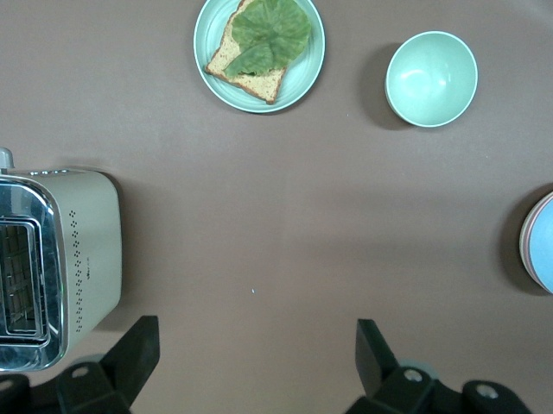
[INFO] farther object (the spot at pixel (251, 55) | the spot at pixel (236, 337)): The spot at pixel (236, 337)
